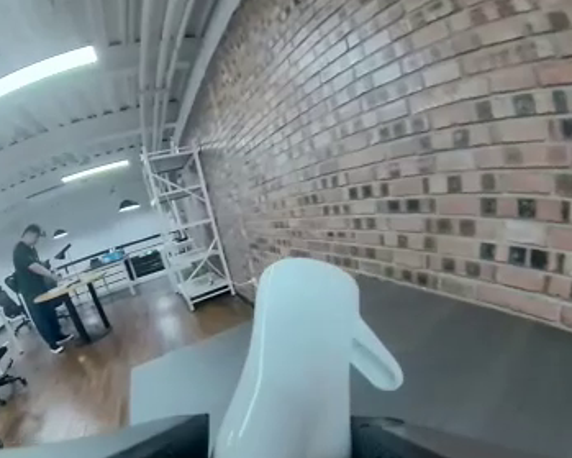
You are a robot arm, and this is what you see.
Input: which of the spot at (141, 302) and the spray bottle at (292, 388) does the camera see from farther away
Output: the spot at (141, 302)
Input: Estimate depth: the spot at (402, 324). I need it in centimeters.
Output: 51.8 cm
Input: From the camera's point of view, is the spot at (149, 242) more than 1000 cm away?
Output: no
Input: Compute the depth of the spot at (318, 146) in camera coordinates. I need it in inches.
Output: 44.1 in
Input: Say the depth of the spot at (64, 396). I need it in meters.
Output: 1.387 m
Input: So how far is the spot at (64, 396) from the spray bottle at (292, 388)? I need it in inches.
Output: 108.1 in
